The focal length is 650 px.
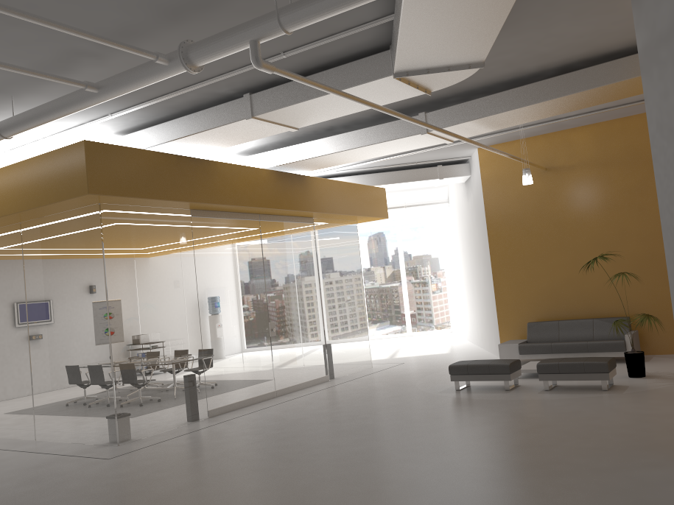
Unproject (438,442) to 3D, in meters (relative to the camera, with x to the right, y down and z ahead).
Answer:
(1.12, 2.09, 7.21)

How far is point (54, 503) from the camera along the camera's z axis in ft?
20.7

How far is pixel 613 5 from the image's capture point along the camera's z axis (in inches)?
275

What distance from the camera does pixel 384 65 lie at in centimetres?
736

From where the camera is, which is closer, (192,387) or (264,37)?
(264,37)

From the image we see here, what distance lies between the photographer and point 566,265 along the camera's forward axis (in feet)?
42.8

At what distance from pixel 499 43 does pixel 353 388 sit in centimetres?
653

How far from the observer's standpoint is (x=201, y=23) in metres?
6.36

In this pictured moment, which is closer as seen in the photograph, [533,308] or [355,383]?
[355,383]

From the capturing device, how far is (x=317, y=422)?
9.00m

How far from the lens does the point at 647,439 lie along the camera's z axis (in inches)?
258

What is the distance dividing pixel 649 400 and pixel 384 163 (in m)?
7.92

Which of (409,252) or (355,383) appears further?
(409,252)

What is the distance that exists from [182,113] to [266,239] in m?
3.25

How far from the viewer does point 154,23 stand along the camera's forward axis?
6249 millimetres

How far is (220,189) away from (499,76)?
4489mm

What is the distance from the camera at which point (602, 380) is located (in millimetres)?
9225

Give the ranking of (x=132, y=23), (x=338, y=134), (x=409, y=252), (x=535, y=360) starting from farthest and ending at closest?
(x=409, y=252) > (x=535, y=360) > (x=338, y=134) > (x=132, y=23)

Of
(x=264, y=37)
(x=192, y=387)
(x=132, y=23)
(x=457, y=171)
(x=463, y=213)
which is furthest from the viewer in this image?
(x=463, y=213)

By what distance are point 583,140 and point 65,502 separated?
10946 millimetres

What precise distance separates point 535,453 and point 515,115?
200 inches

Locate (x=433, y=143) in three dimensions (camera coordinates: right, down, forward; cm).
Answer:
(158, -179, 1071)

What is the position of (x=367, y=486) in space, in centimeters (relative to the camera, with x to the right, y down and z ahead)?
(27, 210, 589)
